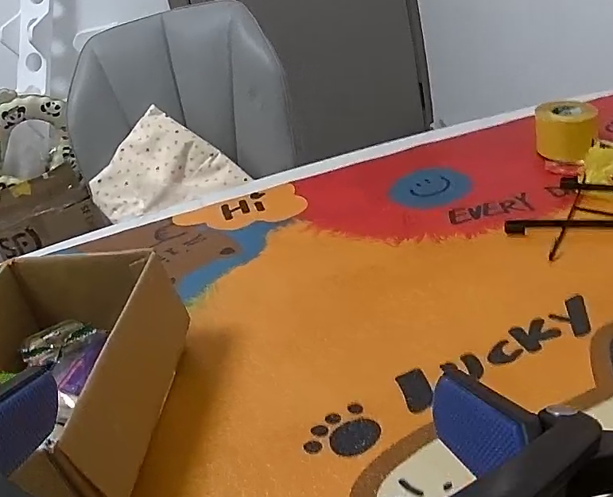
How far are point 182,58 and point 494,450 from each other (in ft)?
4.018

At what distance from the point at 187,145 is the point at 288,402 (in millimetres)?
862

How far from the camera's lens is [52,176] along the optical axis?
1.801 metres

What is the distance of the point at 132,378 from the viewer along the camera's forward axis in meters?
0.395

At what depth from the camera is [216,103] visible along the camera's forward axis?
122.8 cm

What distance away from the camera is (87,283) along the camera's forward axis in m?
0.489

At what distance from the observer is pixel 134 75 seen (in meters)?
1.200

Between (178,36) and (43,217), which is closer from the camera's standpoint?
(178,36)

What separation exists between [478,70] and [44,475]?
1.752 meters

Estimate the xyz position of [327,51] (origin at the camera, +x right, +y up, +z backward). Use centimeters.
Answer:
(9.0, 73.3, -213.7)

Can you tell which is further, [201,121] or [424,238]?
[201,121]

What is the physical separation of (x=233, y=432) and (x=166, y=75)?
3.202ft

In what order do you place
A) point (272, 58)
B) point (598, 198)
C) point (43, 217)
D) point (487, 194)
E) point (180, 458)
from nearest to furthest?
point (180, 458) → point (598, 198) → point (487, 194) → point (272, 58) → point (43, 217)

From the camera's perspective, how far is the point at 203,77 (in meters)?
1.211

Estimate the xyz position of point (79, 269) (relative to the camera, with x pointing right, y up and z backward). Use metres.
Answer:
(-0.192, -0.019, -0.482)

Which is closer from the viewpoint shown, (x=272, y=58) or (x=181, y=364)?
(x=181, y=364)

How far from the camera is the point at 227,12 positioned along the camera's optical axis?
1.175 meters

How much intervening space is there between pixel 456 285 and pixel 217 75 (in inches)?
33.57

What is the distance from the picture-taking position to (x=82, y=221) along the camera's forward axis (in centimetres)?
191.0

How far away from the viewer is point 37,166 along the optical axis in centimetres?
183.5

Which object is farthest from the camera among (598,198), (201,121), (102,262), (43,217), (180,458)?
(43,217)

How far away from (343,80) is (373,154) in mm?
1535

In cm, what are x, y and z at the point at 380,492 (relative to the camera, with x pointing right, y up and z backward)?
(5.0, -15.6, -35.9)
